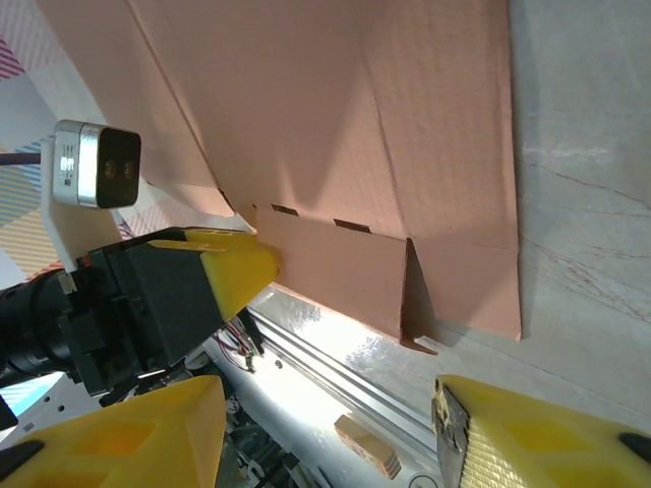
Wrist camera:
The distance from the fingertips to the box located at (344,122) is 99 mm.
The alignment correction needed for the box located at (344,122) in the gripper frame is 7 mm right and 48 mm up.
